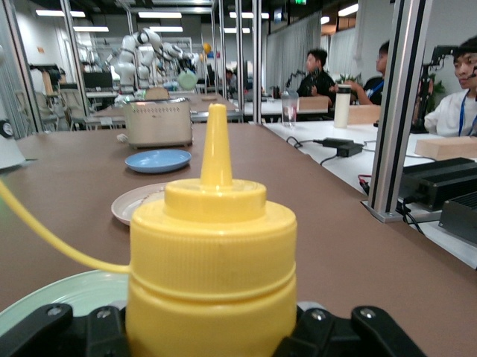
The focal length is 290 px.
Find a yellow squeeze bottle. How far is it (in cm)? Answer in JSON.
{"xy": [212, 293], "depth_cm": 7.8}
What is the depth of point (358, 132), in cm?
139.1
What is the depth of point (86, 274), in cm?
36.2
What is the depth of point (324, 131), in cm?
143.6
